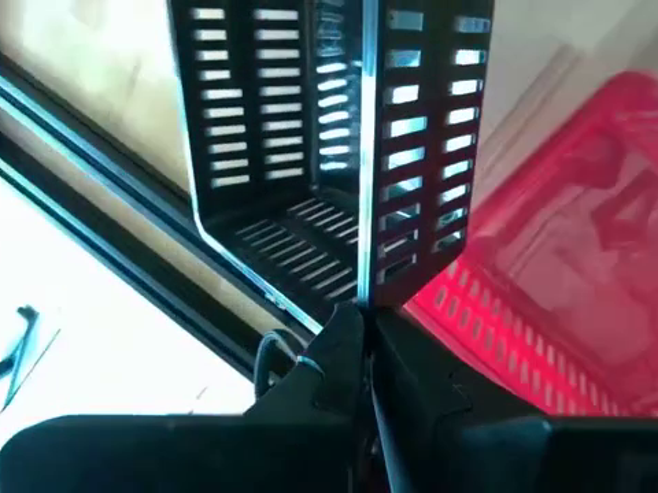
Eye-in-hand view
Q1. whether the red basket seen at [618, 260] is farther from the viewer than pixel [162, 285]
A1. No.

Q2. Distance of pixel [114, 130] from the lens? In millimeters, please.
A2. Around 281mm.

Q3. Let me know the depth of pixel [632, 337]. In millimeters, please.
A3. Around 213mm.

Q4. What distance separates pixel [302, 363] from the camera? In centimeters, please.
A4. Around 7.4cm.

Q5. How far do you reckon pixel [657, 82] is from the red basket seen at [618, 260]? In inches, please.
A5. Around 3.1in.

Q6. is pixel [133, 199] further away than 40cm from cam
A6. No.

